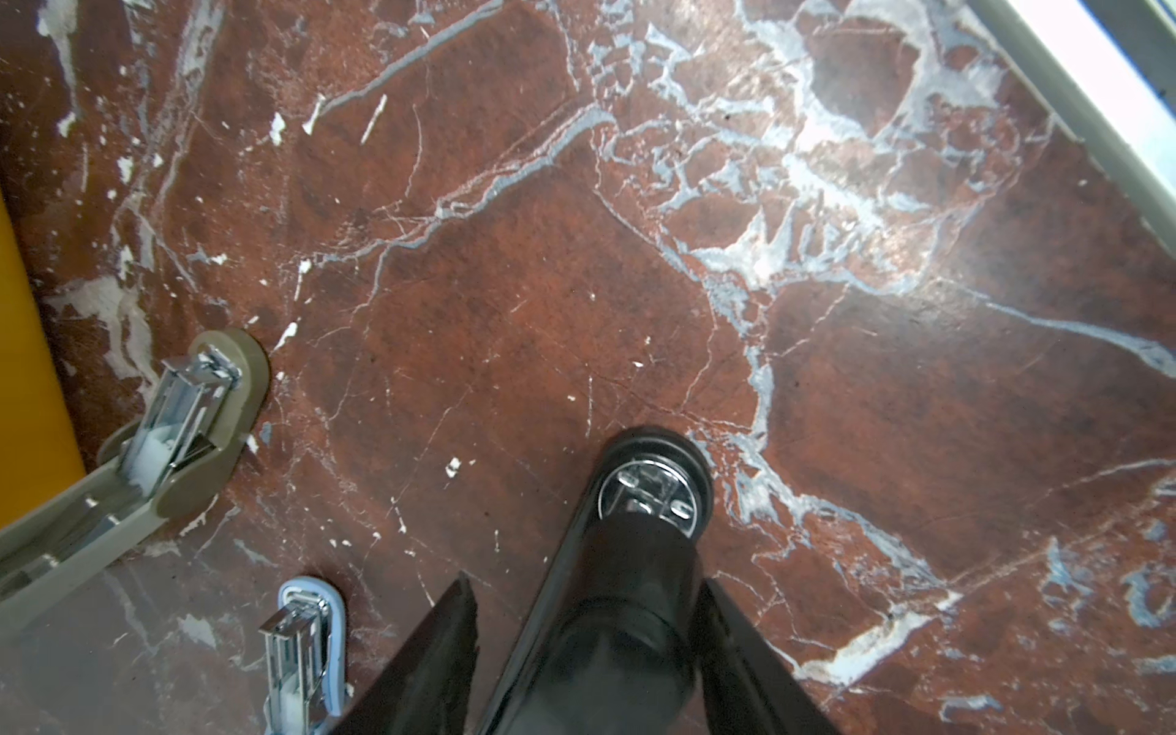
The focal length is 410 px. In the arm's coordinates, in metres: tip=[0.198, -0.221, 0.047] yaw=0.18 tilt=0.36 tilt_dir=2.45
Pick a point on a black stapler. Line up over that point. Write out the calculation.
Black stapler: at (653, 449)
Spot straight below the gripper: (613, 507)
Offset right in the picture ≈ 0.013 m
Offset up in the picture ≈ 0.023 m
Picture right, in the arm's axes = (cos(yaw), sin(yaw)) = (cos(0.18), sin(0.18)) = (0.984, 0.179)
Picture up, in the arm's axes = (-sin(yaw), cos(yaw)) = (-0.179, 0.984)
Move = offset right · picture right + offset up · picture up = 0.013 · (0.984, 0.179) + 0.023 · (-0.179, 0.984) = (0.009, 0.025) m
Target = tip + move = (0.198, -0.221) + (0.009, 0.025) = (0.207, -0.196) m
Distance to move = √(0.009² + 0.025²) = 0.027 m
Lined up already (within 0.02 m)? 0.027 ≥ 0.02, so no
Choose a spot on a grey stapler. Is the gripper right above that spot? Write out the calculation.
Grey stapler: at (178, 432)
Spot straight below the gripper: (613, 507)
Offset right in the picture ≈ -0.147 m
Offset up in the picture ≈ 0.021 m
Picture right, in the arm's axes = (cos(yaw), sin(yaw)) = (cos(0.18), sin(0.18)) = (0.984, 0.179)
Picture up, in the arm's axes = (-sin(yaw), cos(yaw)) = (-0.179, 0.984)
Move = offset right · picture right + offset up · picture up = -0.147 · (0.984, 0.179) + 0.021 · (-0.179, 0.984) = (-0.148, -0.006) m
Target = tip + move = (0.198, -0.221) + (-0.148, -0.006) = (0.050, -0.227) m
Distance to move = √((-0.148)² + (-0.006)²) = 0.148 m
Lined up (within 0.02 m)? 0.148 ≥ 0.02, so no
